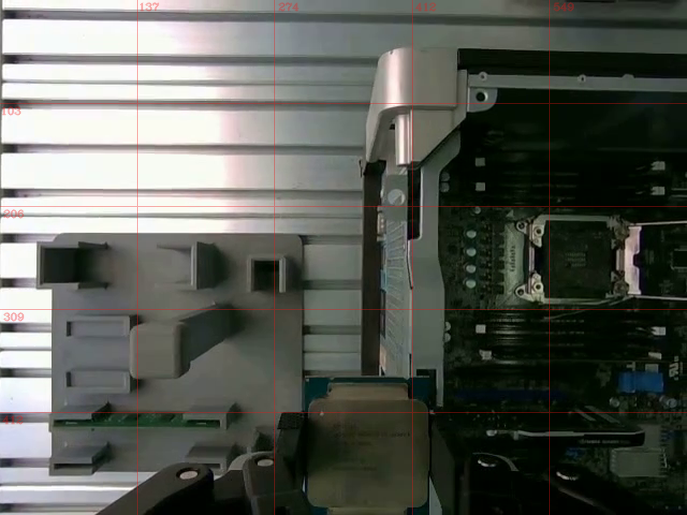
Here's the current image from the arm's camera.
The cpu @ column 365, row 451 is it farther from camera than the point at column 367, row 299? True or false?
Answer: false
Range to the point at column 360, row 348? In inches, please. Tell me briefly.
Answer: Close to 15 in.
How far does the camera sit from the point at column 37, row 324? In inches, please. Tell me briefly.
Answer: Looks like 15 in.
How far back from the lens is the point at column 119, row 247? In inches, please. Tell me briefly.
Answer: About 15 in from the camera.
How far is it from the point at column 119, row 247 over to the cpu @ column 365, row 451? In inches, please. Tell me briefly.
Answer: Approximately 12 in.
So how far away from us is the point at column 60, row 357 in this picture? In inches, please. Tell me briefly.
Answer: That's 14 in.
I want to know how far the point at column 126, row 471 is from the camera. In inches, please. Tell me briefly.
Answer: Approximately 15 in.
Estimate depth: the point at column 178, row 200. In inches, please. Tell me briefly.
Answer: 15 in, roughly.
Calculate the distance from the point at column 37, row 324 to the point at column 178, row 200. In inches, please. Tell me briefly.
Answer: Straight line: 7 in.
